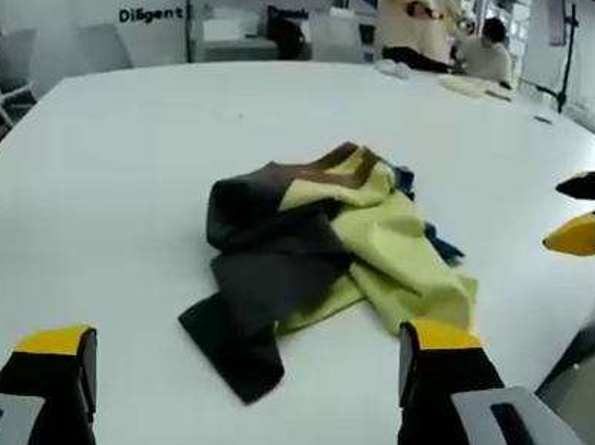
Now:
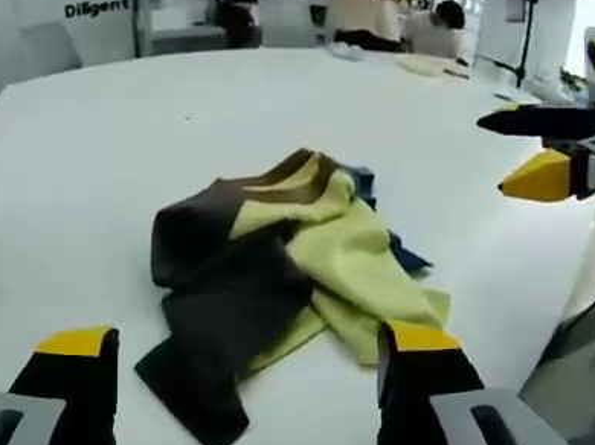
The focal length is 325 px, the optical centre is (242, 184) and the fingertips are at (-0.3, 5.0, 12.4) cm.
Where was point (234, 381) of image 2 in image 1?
[274, 331]
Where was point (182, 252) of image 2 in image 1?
[235, 218]
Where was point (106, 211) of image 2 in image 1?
[159, 187]
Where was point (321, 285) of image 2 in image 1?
[359, 259]
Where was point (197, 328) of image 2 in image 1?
[243, 286]
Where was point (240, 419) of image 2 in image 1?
[276, 370]
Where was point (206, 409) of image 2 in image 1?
[245, 358]
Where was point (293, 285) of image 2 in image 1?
[334, 255]
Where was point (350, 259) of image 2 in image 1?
[388, 239]
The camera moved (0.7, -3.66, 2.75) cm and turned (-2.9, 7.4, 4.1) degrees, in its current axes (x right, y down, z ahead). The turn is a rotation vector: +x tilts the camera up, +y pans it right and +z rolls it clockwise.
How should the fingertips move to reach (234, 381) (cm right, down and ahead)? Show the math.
In image 1: (274, 331)
Lens distortion: too large to triangulate
Depth ~ 17.3 cm
Right of the camera ~ -0.5 cm
Down from the camera ~ 12.1 cm
From the fingertips = (right, down, depth) - fingertips = (-0.5, 12.1, 17.3) - (-0.3, 5.0, 12.4) = (-0.2, 7.1, 4.9) cm
Between the fingers? no
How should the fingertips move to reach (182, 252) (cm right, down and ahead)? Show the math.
In image 1: (235, 218)
Lens distortion: small
Without the rotation = (235, 218) rotated by (2.9, -7.4, -4.1) degrees = (195, 204)
Disparity in y = 204 - 252 = -48 px
Pixels from centre = 204 - 184 = 20 px
Depth = (focal length * move down - pixels from centre * move ahead) / disparity = (325 * (-3.66) - 20 * 2.75) / (-48) = (-1189.5 - 55) / (-48) = -1244.5 / (-48) = 25.9 cm
Right of the camera ~ -4.9 cm
Down from the camera ~ 5.5 cm
From the fingertips = (right, down, depth) - fingertips = (-4.9, 5.5, 25.9) - (-0.3, 5.0, 12.4) = (-4.6, 0.5, 13.5) cm
Between the fingers? no
